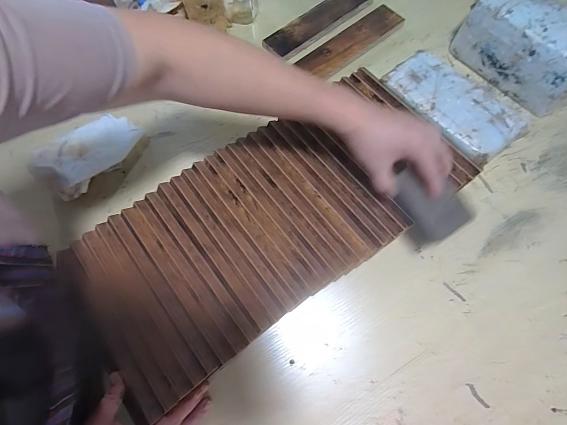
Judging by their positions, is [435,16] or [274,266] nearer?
[274,266]

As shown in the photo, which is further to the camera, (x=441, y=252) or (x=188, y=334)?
(x=441, y=252)

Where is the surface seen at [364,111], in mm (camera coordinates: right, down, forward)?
(90, -113, 335)

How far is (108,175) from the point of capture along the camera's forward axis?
0.489 meters

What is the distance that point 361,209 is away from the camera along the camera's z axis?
1.343 feet

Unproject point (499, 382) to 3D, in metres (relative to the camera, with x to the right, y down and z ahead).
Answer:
(0.278, 0.219, 0.386)

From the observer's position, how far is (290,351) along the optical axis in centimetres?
39.6

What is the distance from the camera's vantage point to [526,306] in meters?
0.419

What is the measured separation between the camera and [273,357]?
15.50 inches

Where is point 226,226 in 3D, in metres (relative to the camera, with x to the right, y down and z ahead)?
(-0.078, 0.020, 0.403)

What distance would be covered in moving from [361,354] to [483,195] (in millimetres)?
315

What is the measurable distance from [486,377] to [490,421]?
0.160 ft

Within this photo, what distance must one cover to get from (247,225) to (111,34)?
0.251 metres

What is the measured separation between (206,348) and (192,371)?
2.8 centimetres

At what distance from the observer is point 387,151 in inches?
13.47

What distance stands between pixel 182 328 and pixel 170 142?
12.56 inches

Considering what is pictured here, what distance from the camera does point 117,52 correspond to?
233mm

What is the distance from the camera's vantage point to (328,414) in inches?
14.51

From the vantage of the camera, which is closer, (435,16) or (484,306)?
(484,306)

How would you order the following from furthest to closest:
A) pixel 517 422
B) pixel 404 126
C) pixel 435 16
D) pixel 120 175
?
pixel 435 16
pixel 120 175
pixel 517 422
pixel 404 126

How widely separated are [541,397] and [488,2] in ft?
1.900

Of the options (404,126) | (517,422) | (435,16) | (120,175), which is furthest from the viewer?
(435,16)

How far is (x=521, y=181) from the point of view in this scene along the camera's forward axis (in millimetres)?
487
